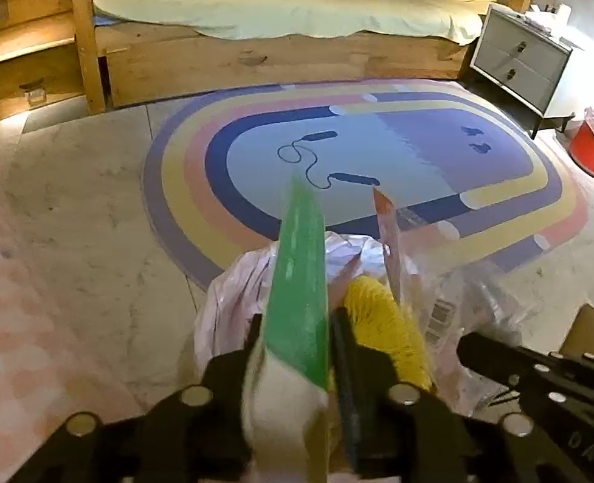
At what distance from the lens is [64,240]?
0.693 metres

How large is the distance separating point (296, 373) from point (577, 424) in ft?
0.294

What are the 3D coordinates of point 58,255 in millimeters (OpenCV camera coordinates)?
(-499, 30, 668)

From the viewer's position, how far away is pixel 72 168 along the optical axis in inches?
33.30

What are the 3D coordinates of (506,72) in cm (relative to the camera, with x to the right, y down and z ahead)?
(87.6, -70.6, 127.5)

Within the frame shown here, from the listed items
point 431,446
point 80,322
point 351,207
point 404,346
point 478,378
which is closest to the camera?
point 431,446

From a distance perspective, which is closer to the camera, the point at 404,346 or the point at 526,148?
the point at 404,346

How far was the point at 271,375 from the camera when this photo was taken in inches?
3.52

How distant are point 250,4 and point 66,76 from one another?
0.656 metres

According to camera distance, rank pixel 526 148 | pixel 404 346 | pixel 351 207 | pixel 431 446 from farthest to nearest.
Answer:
1. pixel 526 148
2. pixel 351 207
3. pixel 404 346
4. pixel 431 446

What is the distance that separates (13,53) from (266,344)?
1.226 m

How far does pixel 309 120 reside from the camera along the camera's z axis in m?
1.091

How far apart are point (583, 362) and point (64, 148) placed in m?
1.156

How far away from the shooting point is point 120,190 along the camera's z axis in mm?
811

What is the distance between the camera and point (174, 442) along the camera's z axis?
0.208 feet

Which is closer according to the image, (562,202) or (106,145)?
(106,145)

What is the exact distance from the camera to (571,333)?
34.4cm

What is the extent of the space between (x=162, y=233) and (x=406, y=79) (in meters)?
1.206

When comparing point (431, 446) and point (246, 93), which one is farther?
point (246, 93)

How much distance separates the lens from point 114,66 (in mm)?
936

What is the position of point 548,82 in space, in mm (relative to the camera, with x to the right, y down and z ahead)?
(983, -617, 1122)

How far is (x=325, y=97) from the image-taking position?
1.211 m

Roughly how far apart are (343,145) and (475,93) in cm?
92.5
